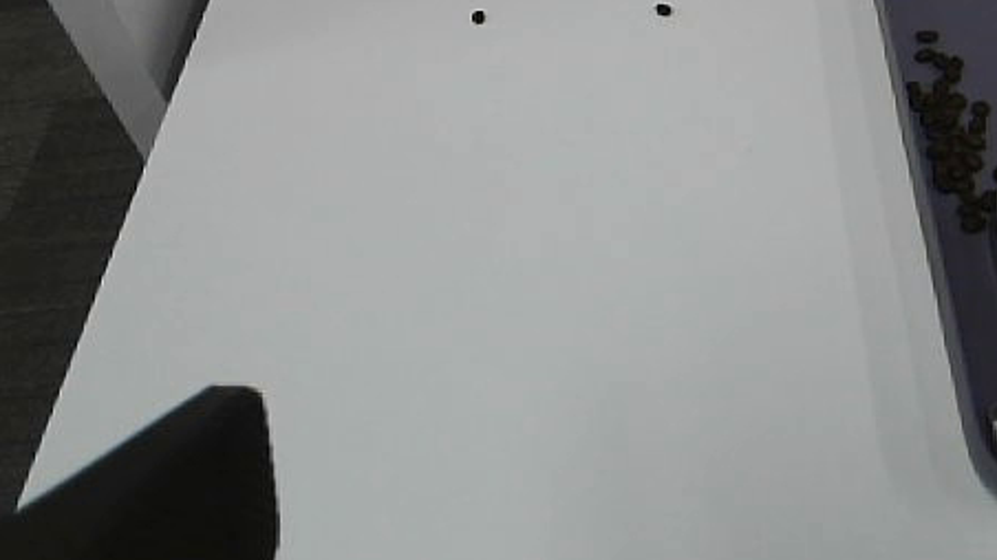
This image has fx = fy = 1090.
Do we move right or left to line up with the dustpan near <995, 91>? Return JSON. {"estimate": "right"}
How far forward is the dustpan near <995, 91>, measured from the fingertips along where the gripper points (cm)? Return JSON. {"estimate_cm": 39}
